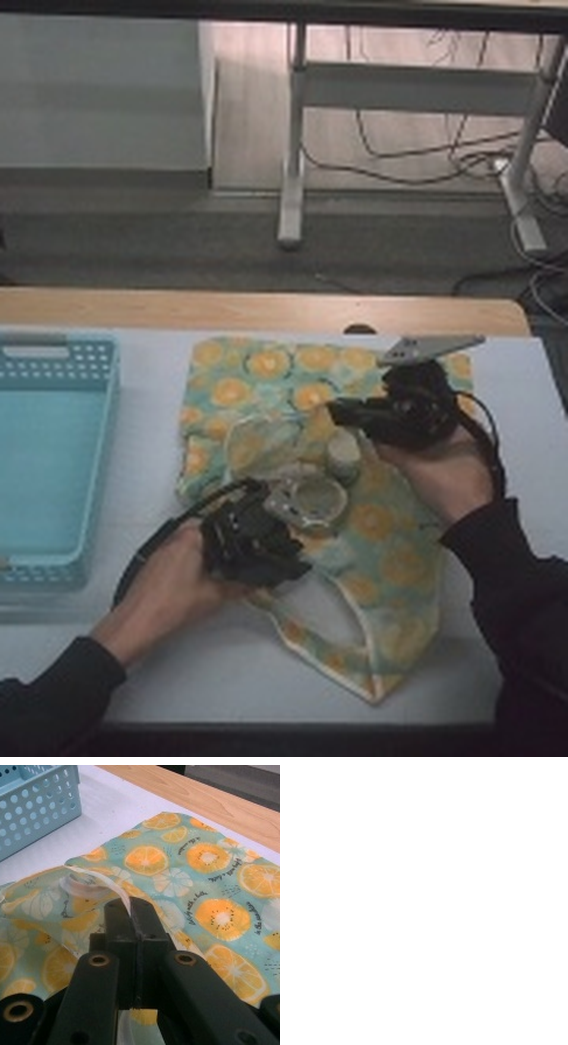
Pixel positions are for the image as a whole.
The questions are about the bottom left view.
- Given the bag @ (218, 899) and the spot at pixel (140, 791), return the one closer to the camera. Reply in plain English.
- Checking the bag @ (218, 899) against the spot at pixel (140, 791), the one with less depth is the bag @ (218, 899).
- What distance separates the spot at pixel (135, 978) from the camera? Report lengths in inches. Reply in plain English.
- In this image, the depth of the spot at pixel (135, 978) is roughly 3.2 in.
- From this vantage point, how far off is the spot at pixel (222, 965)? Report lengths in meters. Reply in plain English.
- From the lens, the spot at pixel (222, 965) is about 0.223 m away.
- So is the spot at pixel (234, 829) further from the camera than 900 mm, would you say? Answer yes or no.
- No
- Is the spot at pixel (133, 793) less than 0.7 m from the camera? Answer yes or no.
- Yes
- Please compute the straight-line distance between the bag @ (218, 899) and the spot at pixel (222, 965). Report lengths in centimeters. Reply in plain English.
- The distance of the bag @ (218, 899) from the spot at pixel (222, 965) is about 7.0 cm.
